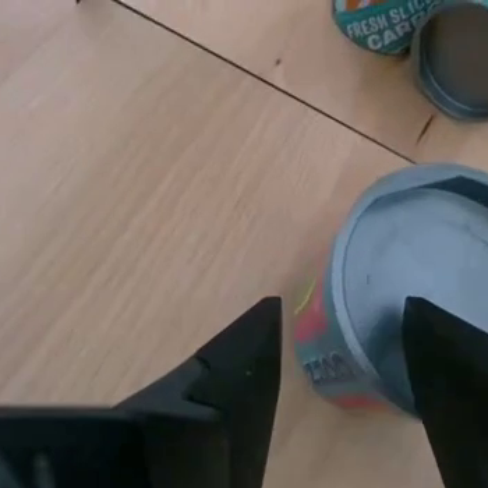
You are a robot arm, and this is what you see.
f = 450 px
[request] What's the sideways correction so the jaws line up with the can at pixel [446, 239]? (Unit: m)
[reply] About 0.028 m right.
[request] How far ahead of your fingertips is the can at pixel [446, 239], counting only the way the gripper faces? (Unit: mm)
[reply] 13 mm.
